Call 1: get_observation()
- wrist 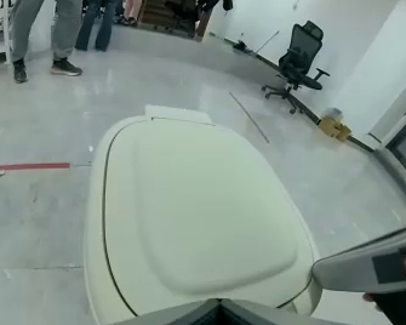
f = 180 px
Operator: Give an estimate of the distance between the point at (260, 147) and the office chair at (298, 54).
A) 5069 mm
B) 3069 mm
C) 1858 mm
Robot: C)
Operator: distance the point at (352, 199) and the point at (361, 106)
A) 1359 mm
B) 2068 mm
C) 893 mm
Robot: B)
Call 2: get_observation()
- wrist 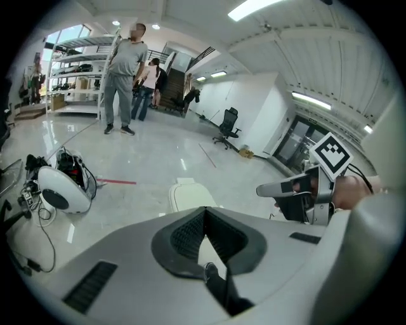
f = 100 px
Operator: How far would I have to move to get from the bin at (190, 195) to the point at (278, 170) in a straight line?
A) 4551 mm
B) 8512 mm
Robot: A)
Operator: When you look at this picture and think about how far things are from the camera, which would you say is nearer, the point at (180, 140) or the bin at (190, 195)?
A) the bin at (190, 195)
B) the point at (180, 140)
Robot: A)
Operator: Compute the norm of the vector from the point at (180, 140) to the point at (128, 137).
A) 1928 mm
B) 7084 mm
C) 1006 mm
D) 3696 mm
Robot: C)
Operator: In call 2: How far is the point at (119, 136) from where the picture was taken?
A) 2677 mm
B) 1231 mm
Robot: B)
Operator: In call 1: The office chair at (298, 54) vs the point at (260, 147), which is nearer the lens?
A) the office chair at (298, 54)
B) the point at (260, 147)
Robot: B)
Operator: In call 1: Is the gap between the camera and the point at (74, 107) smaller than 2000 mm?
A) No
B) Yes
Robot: B)
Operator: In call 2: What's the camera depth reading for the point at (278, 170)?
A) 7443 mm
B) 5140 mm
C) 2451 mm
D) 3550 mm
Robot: D)
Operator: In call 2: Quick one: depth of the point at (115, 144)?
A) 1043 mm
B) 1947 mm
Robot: A)
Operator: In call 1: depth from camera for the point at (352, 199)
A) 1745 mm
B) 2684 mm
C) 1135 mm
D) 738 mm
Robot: C)
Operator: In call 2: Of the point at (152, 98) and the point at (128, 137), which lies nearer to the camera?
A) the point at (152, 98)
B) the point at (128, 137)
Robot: B)
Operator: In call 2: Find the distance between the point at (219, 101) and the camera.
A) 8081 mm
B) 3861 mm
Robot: B)
